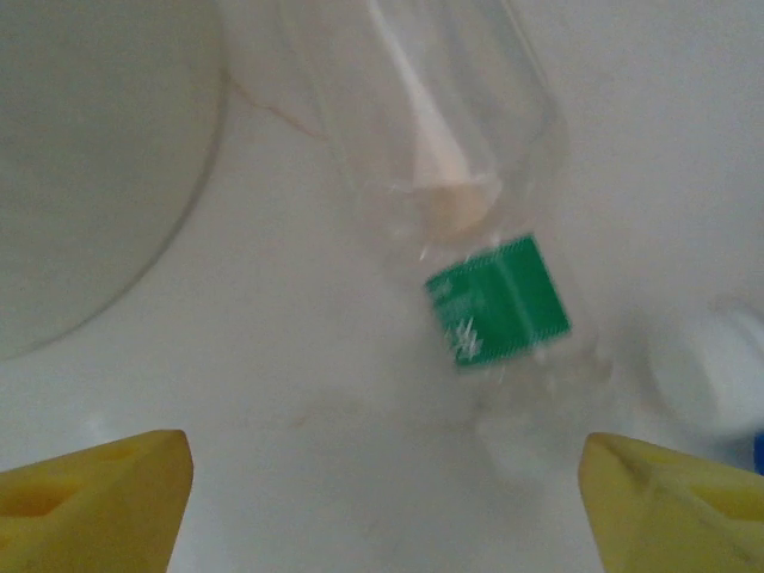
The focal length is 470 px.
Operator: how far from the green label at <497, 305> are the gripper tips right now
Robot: 4.6 centimetres.
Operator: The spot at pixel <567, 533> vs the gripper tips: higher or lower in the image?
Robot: Lower.
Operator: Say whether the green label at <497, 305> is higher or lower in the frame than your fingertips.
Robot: Higher.
